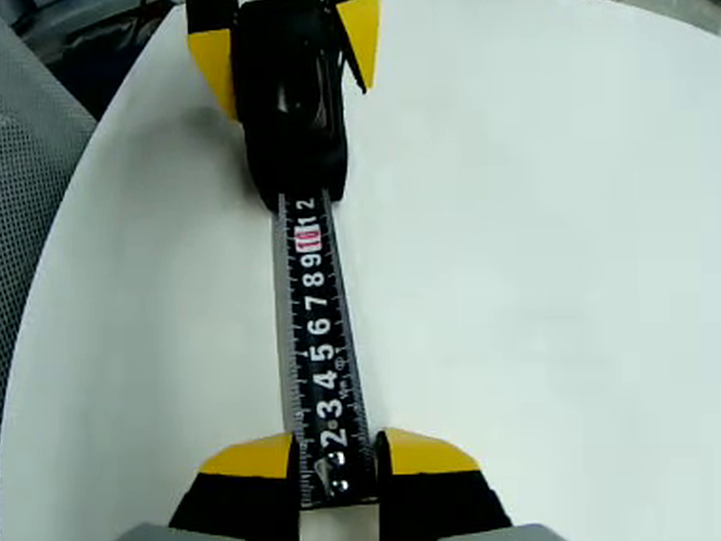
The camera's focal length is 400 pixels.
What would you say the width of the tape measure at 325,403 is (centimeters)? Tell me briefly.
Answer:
To grasp the tape measure at 325,403, the gripper must open about 2.4 cm.
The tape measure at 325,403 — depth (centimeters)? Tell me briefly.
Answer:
In camera coordinates, the tape measure at 325,403 has a depth of 12.4 cm.
